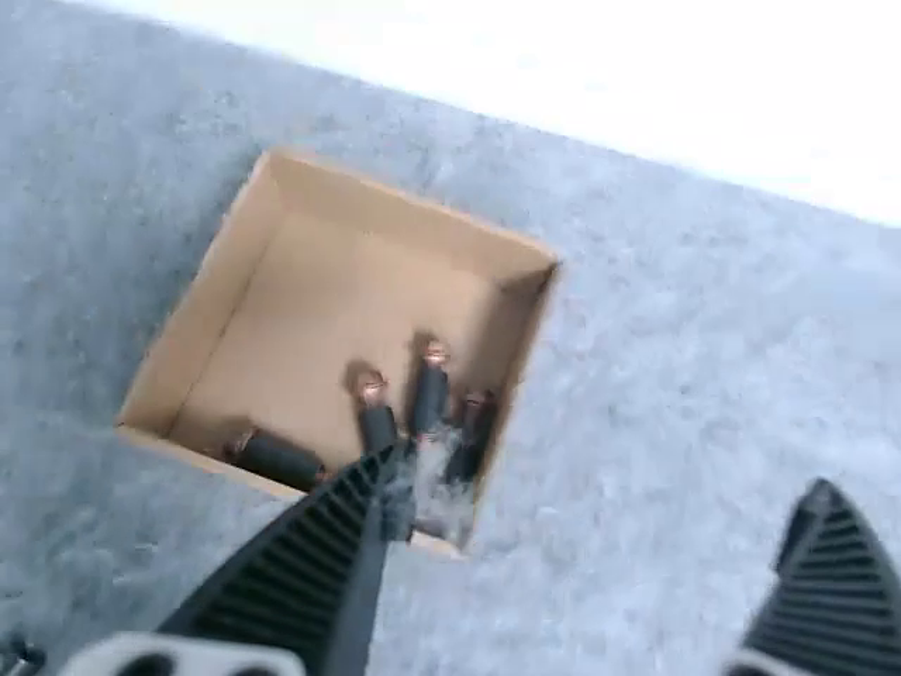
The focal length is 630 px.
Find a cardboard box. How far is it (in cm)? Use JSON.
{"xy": [330, 266], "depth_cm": 34.5}
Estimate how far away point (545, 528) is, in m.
0.316
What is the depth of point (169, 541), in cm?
29.7
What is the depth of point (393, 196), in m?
0.307
